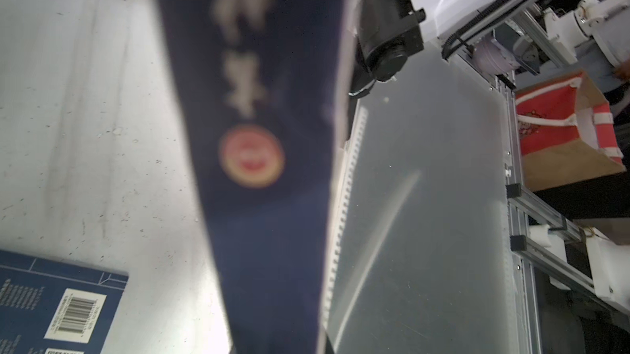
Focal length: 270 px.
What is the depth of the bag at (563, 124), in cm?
67.9
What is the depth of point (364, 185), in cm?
40.6
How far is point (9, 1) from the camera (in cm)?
25.3
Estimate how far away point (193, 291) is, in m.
0.264
